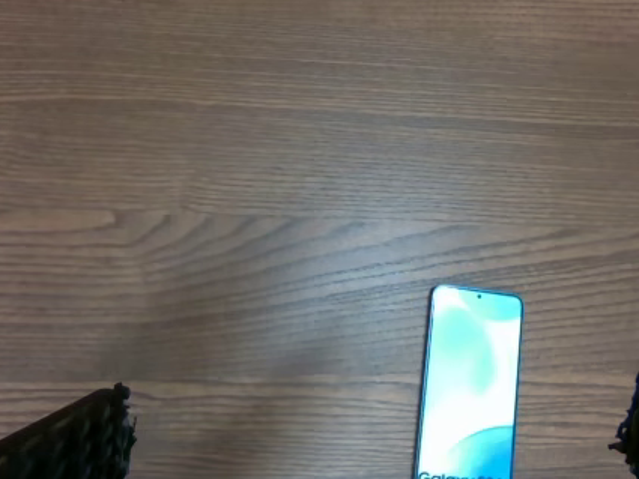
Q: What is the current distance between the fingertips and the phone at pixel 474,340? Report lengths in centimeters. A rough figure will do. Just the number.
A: 30
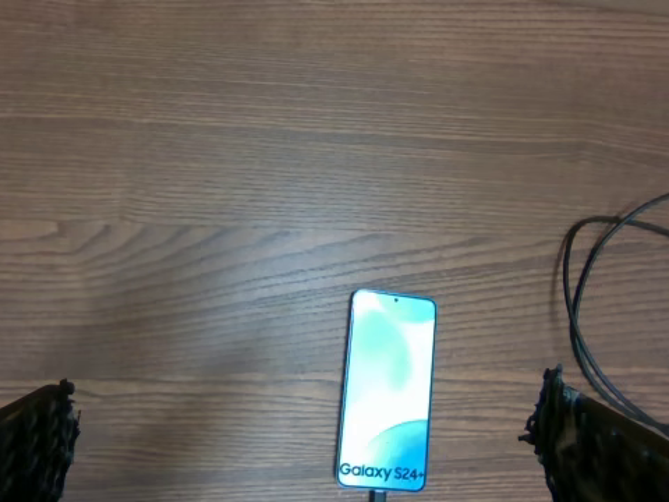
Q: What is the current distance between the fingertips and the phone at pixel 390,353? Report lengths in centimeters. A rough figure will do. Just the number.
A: 30
